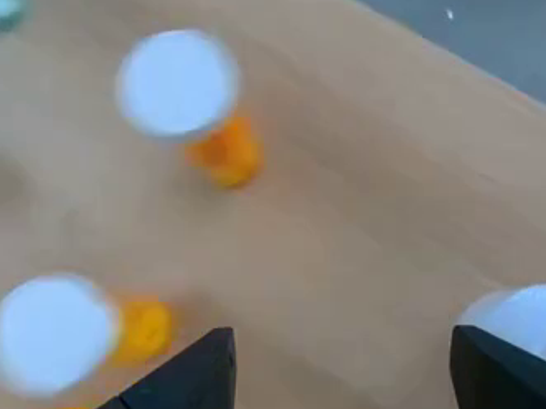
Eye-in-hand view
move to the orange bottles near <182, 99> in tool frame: 3.8 centimetres left, 4.6 centimetres up, 3.3 centimetres forward
